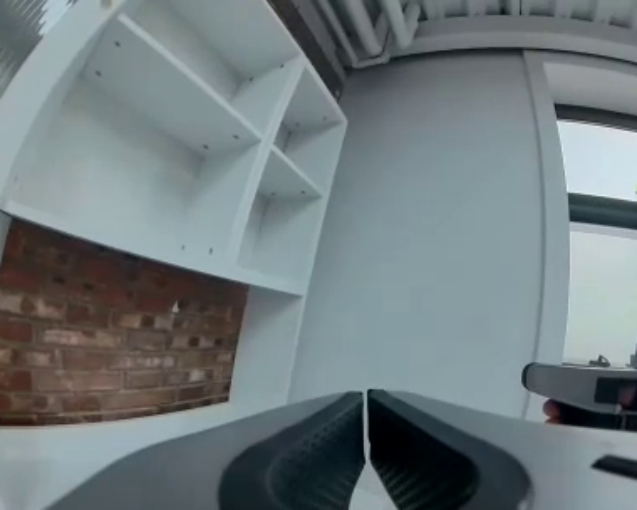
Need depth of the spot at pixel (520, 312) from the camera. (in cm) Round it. Looks like 68 cm.
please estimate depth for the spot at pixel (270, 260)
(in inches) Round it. Maybe 32 in.
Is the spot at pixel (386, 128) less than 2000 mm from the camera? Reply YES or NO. YES.
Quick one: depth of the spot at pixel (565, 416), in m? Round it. 0.13 m, roughly.
